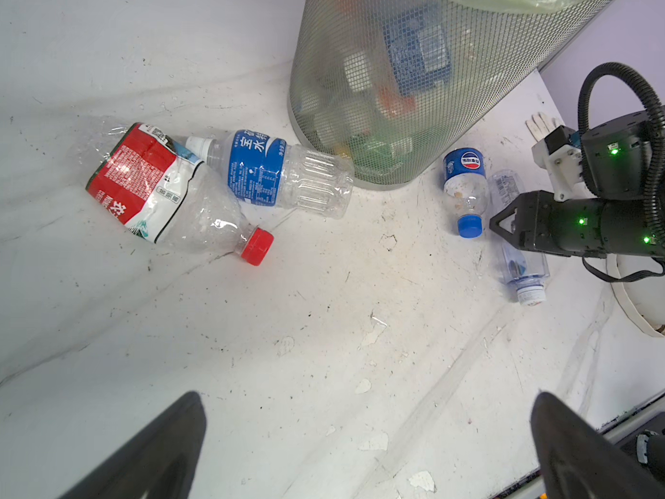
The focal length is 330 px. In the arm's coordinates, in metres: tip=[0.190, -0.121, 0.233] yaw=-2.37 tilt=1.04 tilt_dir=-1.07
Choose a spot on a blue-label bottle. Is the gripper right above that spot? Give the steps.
Blue-label bottle: at (268, 173)
Where the gripper would land: (256, 422)
Error right in the picture ≈ -0.028 m, after correcting for the viewing angle (in raw pixels, the point is right of the landing spot)
Error up in the picture ≈ 0.192 m
Picture right, in the arm's axes = (cos(yaw), sin(yaw)) = (cos(-2.37), sin(-2.37)) = (-0.717, -0.697)
Picture up, in the arm's axes = (-sin(yaw), cos(yaw)) = (0.697, -0.717)
Move = error right × picture right + error up × picture up = -0.028 × (-0.717, -0.697) + 0.192 × (0.697, -0.717) = (0.154, -0.118) m
New position = tip + move = (0.190, -0.121) + (0.154, -0.118) = (0.344, -0.239) m
Distance to move = √(0.154² + (-0.118)²) = 0.194 m
Lined up (within 0.02 m)? 0.194 ≥ 0.02, so no
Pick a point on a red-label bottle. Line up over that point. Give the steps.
Red-label bottle: at (153, 193)
Where the gripper would land: (256, 422)
Error right in the picture ≈ -0.115 m
Error up in the picture ≈ 0.160 m
Picture right, in the arm's axes = (cos(yaw), sin(yaw)) = (cos(-2.37), sin(-2.37)) = (-0.717, -0.697)
Picture up, in the arm's axes = (-sin(yaw), cos(yaw)) = (0.697, -0.717)
Move = error right × picture right + error up × picture up = -0.115 × (-0.717, -0.697) + 0.160 × (0.697, -0.717) = (0.194, -0.035) m
New position = tip + move = (0.190, -0.121) + (0.194, -0.035) = (0.384, -0.156) m
Distance to move = √(0.194² + (-0.035)²) = 0.197 m
Lined up before the move (within 0.02 m)? 0.197 ≥ 0.02, so no
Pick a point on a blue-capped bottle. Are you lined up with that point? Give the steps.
Blue-capped bottle: at (465, 182)
Where the gripper would land: (256, 422)
Error right in the picture ≈ 0.221 m
Error up in the picture ≈ 0.260 m
Picture right, in the arm's axes = (cos(yaw), sin(yaw)) = (cos(-2.37), sin(-2.37)) = (-0.717, -0.697)
Picture up, in the arm's axes = (-sin(yaw), cos(yaw)) = (0.697, -0.717)
Move = error right × picture right + error up × picture up = 0.221 × (-0.717, -0.697) + 0.260 × (0.697, -0.717) = (0.023, -0.340) m
New position = tip + move = (0.190, -0.121) + (0.023, -0.340) = (0.213, -0.461) m
Distance to move = √(0.023² + (-0.340)²) = 0.341 m
Lined up (within 0.02 m)? 0.341 ≥ 0.02, so no
